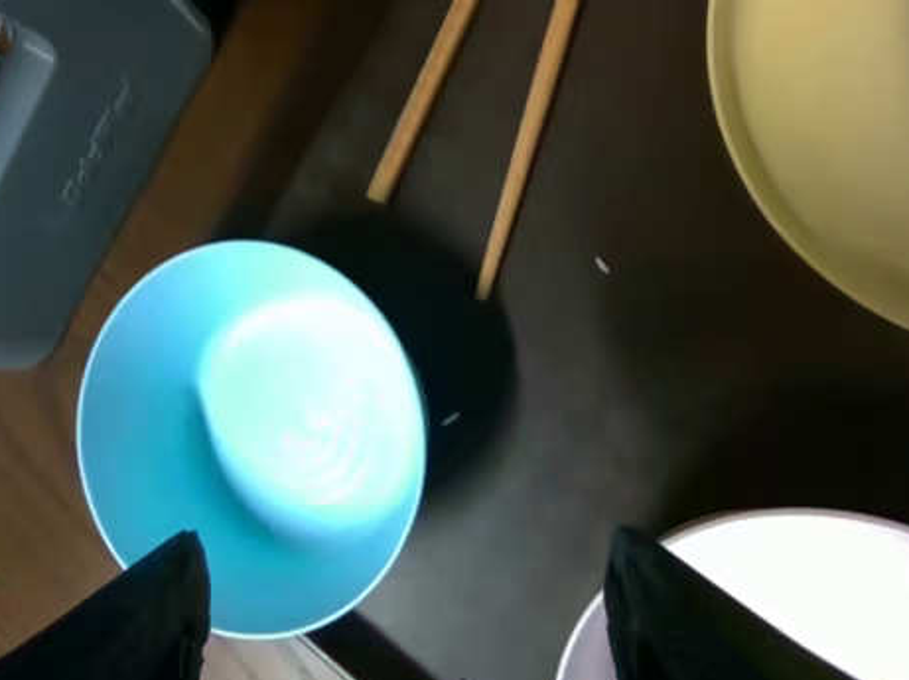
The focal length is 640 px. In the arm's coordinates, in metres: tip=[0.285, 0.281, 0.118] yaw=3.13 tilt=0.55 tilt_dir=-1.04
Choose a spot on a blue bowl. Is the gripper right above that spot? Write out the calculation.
Blue bowl: pixel (253, 420)
Going straight down, the gripper lands at: (508, 471)
Error right in the picture: about -0.095 m
Error up in the picture: about 0.014 m
Picture right, in the arm's axes = (cos(yaw), sin(yaw)) = (cos(3.13), sin(3.13)) = (-1.000, 0.012)
Picture up, in the arm's axes = (-sin(yaw), cos(yaw)) = (-0.012, -1.000)
Move = error right * picture right + error up * picture up = -0.095 * (-1.000, 0.012) + 0.014 * (-0.012, -1.000) = (0.095, -0.015) m
New position = tip + move = (0.285, 0.281) + (0.095, -0.015) = (0.380, 0.266) m
Distance to move = sqrt(0.095^2 + (-0.015)^2) = 0.096 m
Lined up (within 0.02 m)? 0.096 >= 0.02, so no
